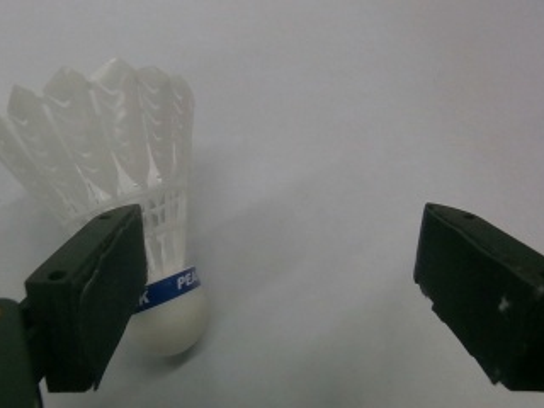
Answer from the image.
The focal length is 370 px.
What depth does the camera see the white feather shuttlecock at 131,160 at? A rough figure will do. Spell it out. three inches
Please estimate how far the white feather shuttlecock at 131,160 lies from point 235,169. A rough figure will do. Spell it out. three inches
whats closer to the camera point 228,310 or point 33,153 point 33,153
